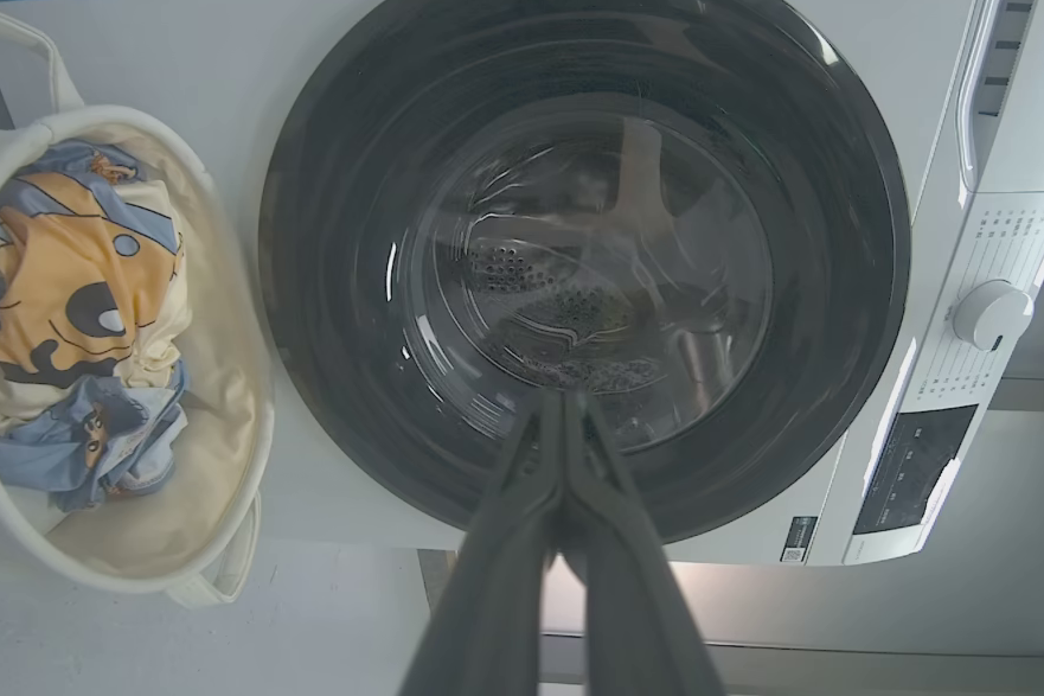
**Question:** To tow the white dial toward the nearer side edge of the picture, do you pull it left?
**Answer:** No.

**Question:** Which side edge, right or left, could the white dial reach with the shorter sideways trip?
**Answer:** Right.

